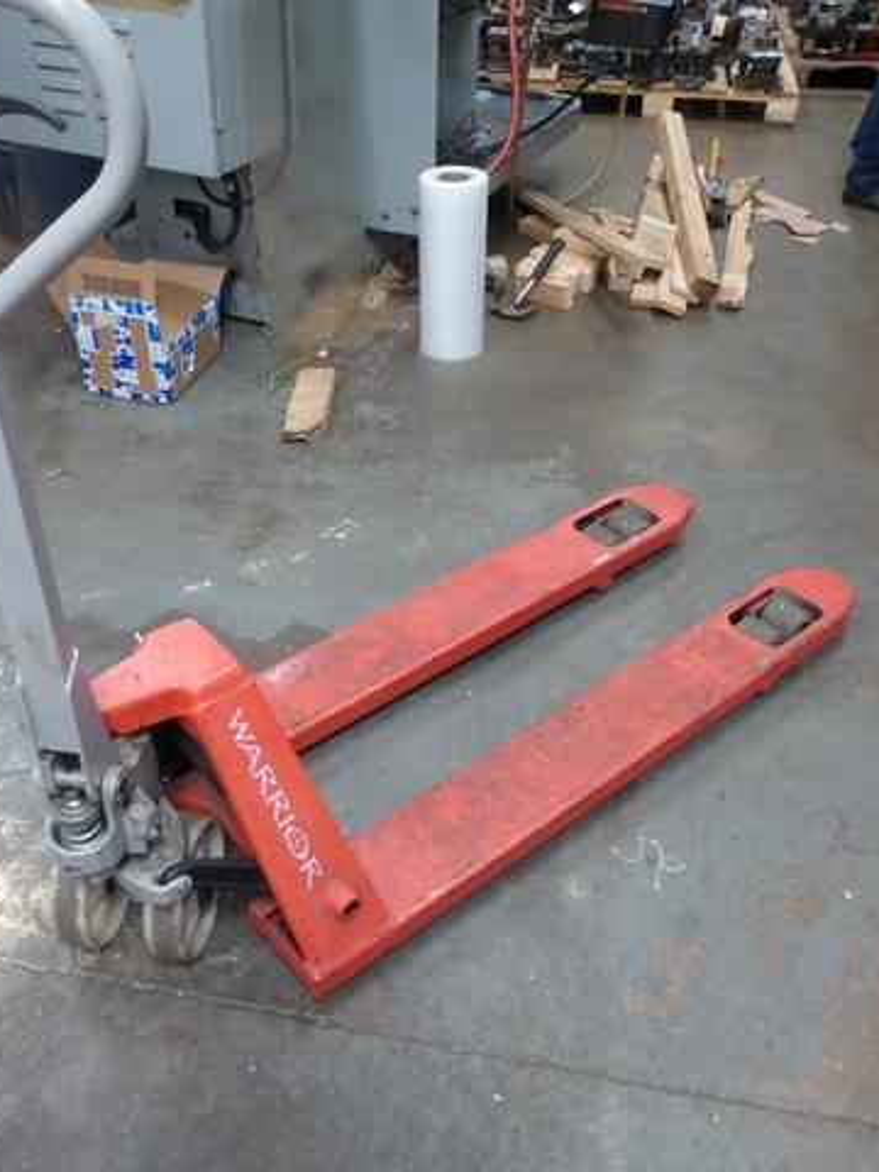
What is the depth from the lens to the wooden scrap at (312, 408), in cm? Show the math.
Edge pixels: (317, 365), (302, 441)
True span parallel to the image plane ≈ 20.0 cm
Span in the image = √((317 − 302)² + (441 − 365)²) = 77 px
Focal length ≈ 1080 px
Distance from the camera = focal length × true span ÷ span in the image = 1080 × 20.0 ÷ 77 = 280.5 cm
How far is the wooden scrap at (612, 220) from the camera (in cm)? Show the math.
Edge pixels: (590, 210), (633, 230)
True span parallel to the image plane ≈ 16.6 cm
Span in the image = √((633 − 590)² + (230 − 210)²) = 47 px
Distance from the camera = focal length × true span ÷ span in the image = 1080 × 16.6 ÷ 47 = 381.4 cm
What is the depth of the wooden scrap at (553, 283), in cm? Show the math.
Edge pixels: (514, 279), (582, 279)
True span parallel to the image plane ≈ 21.0 cm
Span in the image = 582 − 514 = 68 px
Distance from the camera = focal length × true span ÷ span in the image = 1080 × 21.0 ÷ 68 = 333.5 cm
